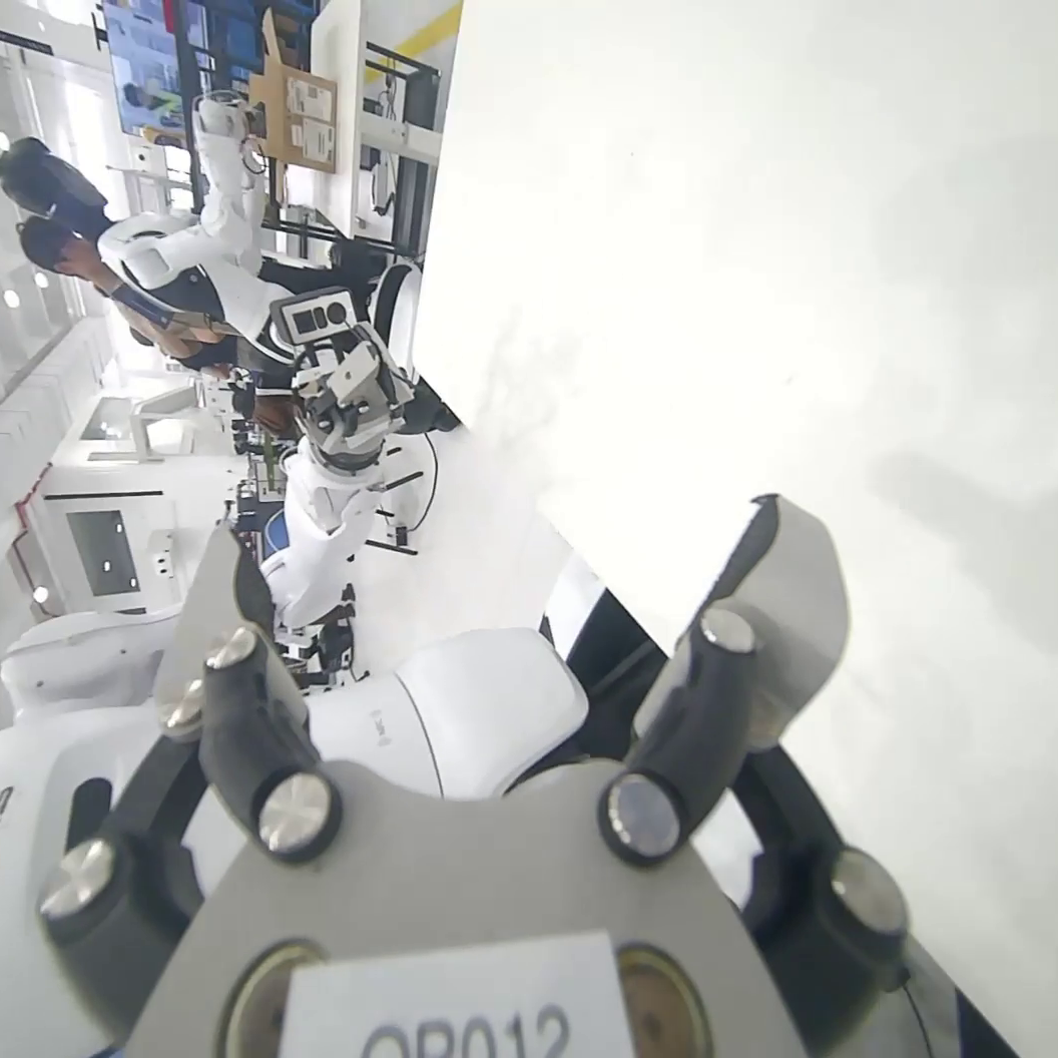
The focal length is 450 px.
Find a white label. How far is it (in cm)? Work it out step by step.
Pixel: (546, 997)
Edges: (289, 995), (620, 995)
Span in pixels = 620 - 289 = 331 px
True span: about 3.5 cm
Depth = focal length * true span / span in pixels = 450 * 3.5 / 331 = 4.8 cm
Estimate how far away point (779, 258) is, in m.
0.225
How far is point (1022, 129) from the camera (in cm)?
15.2
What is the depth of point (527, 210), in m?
0.411
